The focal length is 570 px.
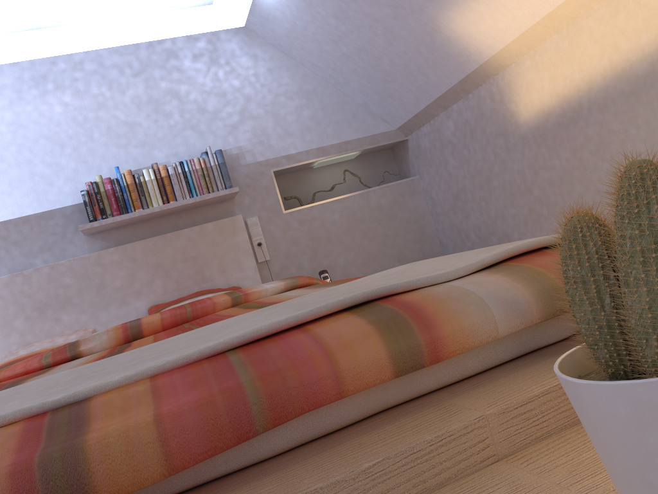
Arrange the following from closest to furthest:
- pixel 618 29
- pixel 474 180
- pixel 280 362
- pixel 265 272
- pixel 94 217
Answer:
pixel 280 362 → pixel 618 29 → pixel 94 217 → pixel 474 180 → pixel 265 272

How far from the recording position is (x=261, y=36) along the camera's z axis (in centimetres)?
378

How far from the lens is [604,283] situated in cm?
43

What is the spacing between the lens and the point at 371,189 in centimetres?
391

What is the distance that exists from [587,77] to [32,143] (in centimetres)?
298

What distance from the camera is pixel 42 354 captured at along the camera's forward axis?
2.41m

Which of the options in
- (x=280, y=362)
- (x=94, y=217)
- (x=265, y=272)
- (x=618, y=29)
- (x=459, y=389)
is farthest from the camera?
(x=265, y=272)

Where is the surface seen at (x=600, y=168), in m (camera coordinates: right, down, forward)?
(1.19, -0.34, 2.50)

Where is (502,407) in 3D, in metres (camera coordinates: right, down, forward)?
(0.19, 0.18, 0.64)

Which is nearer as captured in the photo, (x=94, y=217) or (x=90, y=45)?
(x=94, y=217)

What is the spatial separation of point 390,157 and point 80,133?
2.15m

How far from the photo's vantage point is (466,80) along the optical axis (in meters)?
3.14

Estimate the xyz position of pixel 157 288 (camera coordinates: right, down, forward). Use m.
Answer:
(-1.01, 0.24, 3.34)

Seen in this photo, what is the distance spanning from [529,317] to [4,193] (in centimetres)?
330

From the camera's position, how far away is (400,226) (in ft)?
12.9

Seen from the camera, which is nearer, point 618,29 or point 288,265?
point 618,29

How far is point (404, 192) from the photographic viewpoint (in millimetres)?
3978

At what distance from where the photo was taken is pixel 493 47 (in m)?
2.80

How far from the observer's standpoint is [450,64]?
121 inches

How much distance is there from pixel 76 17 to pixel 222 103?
0.97 metres

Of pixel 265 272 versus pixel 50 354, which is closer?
pixel 50 354

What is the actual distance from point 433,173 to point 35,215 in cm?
248

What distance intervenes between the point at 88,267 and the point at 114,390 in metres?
2.76
